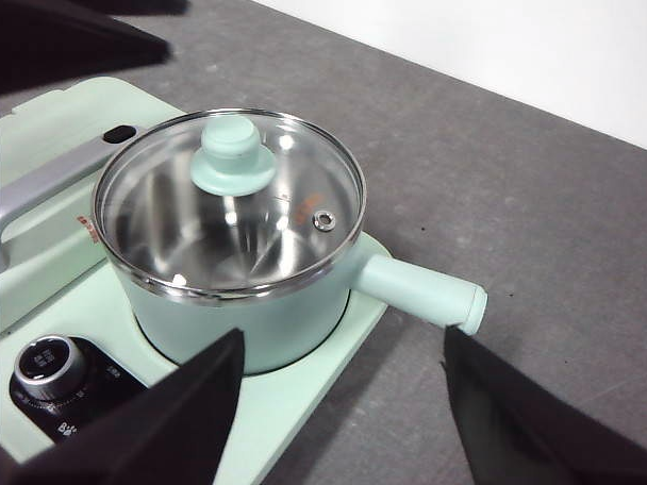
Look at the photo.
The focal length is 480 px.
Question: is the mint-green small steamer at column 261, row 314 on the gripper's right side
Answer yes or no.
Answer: No

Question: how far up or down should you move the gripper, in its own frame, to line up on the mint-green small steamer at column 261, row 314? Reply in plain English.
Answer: The TCP, moving up or down in gripper coordinates to center on the mint-green small steamer at column 261, row 314, needs to go 6.2 centimeters down.

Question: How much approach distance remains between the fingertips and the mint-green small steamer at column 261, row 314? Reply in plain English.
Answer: Moving straight along its axis, the tool tip reaches the level of the mint-green small steamer at column 261, row 314 after 11.5 centimeters.

